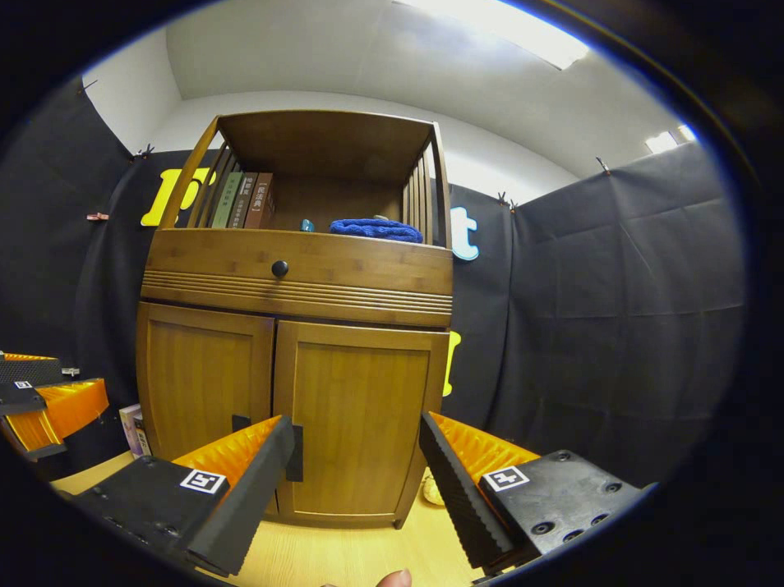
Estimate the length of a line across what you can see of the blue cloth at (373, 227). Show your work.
Physical size ≈ 17.4 cm
Edges: (331, 223), (420, 233)
Size in pixels = sqrt((420 - 331)^2 + (233 - 223)^2) = 90 px
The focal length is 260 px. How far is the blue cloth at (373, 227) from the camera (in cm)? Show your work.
Distance = focal length * physical size / size in pixels = 260 * 17.4 / 90 = 50.3 cm
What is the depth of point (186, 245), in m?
0.371
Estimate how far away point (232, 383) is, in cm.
35.5
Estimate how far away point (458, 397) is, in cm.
98.0
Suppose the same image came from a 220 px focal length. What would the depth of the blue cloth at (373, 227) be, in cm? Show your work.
Distance = focal length * physical size / size in pixels = 220 * 17.4 / 90 = 42.5 cm
